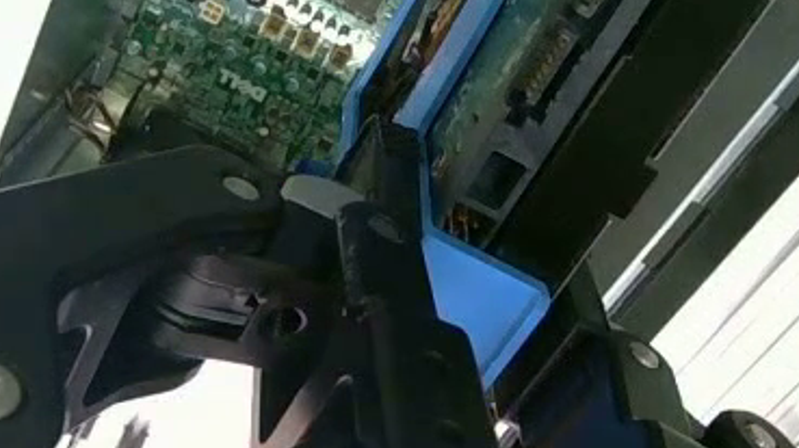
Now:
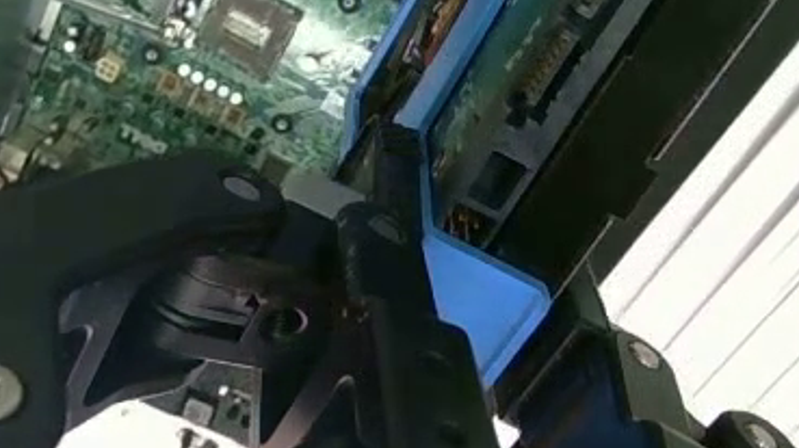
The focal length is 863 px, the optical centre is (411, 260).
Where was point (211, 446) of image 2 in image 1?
hidden
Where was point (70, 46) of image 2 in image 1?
out of view
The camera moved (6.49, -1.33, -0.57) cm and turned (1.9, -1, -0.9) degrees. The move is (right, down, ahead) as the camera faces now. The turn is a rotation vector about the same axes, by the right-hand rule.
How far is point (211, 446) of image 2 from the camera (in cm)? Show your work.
Match in image 1: hidden, so can't triangulate
Depth ≈ 37.1 cm
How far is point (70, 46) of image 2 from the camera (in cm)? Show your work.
Match in image 1: out of view, so can't triangulate
Depth ≈ 43.0 cm
